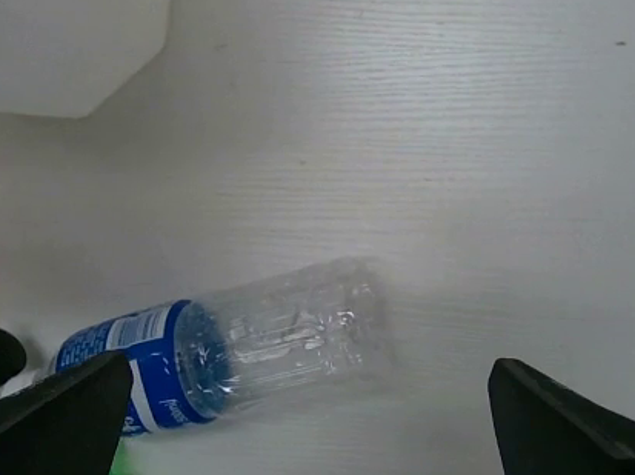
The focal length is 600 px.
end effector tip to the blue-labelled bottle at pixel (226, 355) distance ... 19.7 centimeters
